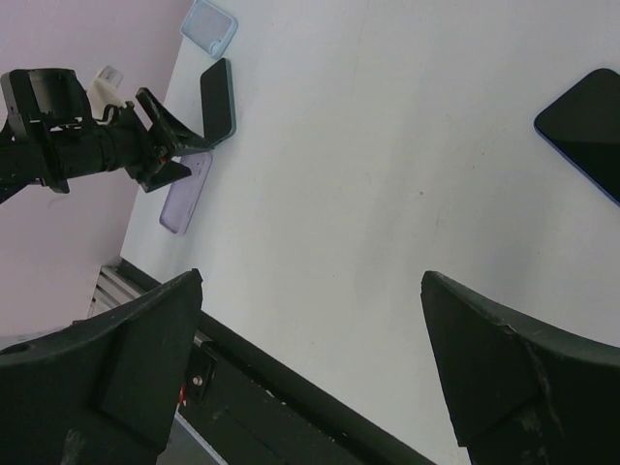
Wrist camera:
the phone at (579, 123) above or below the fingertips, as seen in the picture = above
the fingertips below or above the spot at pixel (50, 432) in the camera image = above
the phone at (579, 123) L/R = right
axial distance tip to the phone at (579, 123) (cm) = 19
